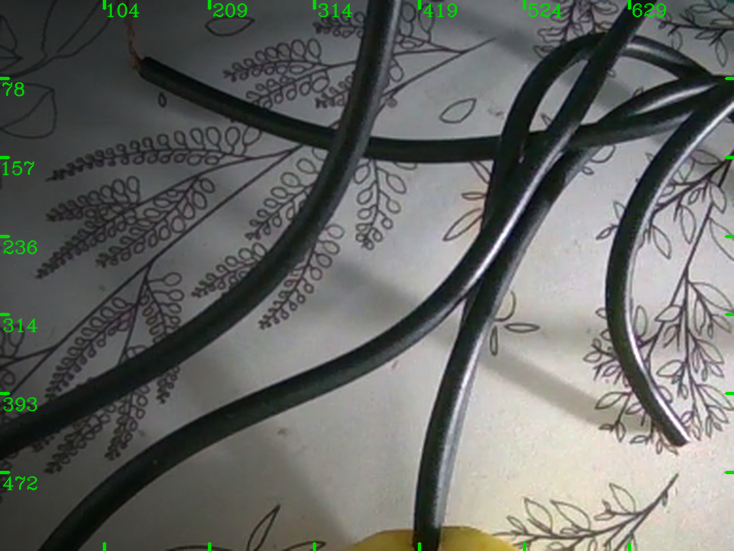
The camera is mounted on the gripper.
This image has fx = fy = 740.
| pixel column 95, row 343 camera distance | 0.099m. |
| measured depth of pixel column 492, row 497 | 0.099m. |
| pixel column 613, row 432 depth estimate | 0.103m. |
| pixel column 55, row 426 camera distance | 0.089m. |
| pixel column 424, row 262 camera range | 0.107m. |
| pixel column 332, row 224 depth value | 0.107m. |
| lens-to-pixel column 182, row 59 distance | 0.111m. |
